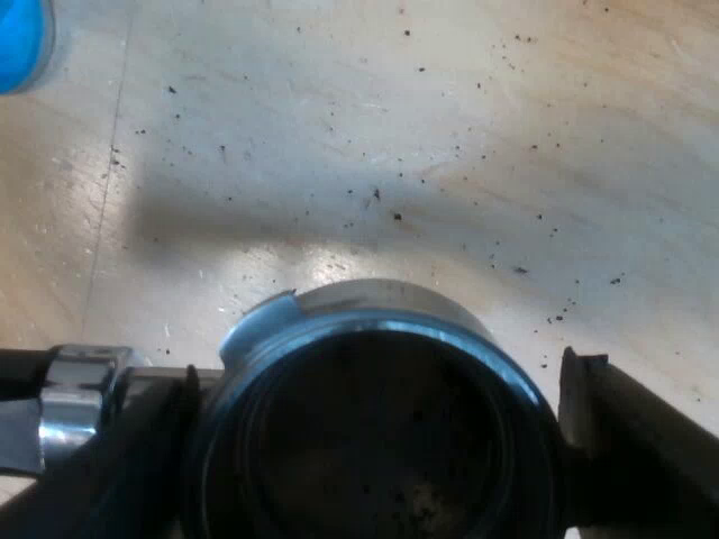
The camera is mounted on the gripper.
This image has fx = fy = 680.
For this image, is the tamper seen at (17,45) less than 100 mm away from the camera?
Answer: No
For this image, is point (588,186) less than 500 mm away from the camera?
Answer: Yes
For this image, is point (192,274) less than 160 mm away from the camera?
Answer: No
For this image, is point (83,432) less than 58 mm away from the camera?
Answer: No
For this image, is point (152,25) less than 100 mm away from the camera?
Answer: No
For this image, is point (5,195) less than 600 mm away from the camera?
Answer: Yes
